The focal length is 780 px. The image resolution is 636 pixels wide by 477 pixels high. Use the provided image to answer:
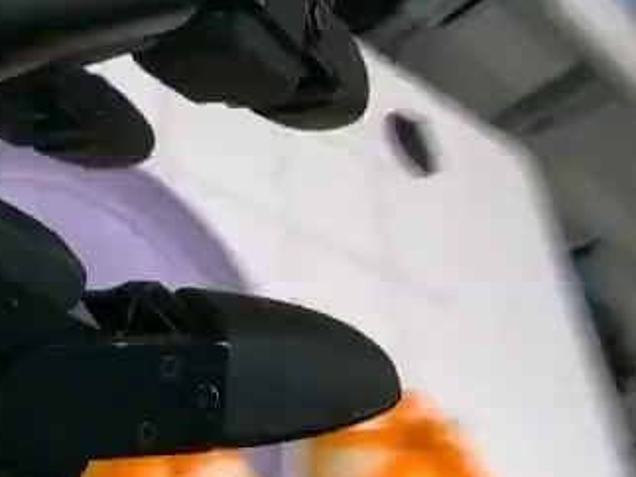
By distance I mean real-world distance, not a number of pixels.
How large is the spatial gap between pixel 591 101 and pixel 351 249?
81.2 centimetres

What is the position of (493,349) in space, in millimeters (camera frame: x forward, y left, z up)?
(553, -118, -76)

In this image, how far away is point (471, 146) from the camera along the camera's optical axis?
2.262 feet

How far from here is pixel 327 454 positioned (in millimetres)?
358

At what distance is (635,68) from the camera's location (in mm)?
1026

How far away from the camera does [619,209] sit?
2.650 meters

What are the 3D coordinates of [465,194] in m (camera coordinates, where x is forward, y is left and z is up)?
(0.640, -0.116, 0.036)

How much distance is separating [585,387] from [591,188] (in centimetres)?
206.9

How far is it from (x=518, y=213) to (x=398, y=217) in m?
0.191

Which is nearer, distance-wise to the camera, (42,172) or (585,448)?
(42,172)

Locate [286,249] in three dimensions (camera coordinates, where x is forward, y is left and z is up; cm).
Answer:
(43.9, 1.8, -0.6)

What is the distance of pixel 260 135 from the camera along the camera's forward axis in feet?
1.548

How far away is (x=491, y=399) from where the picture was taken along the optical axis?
0.520 metres

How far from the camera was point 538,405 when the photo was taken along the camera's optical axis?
0.562m

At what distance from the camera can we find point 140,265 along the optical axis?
1.116 ft

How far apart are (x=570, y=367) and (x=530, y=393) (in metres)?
0.081

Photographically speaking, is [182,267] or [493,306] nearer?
[182,267]

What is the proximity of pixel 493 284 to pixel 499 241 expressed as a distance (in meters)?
0.054

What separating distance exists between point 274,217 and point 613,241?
87.91 inches

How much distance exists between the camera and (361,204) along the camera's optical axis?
51.9 centimetres
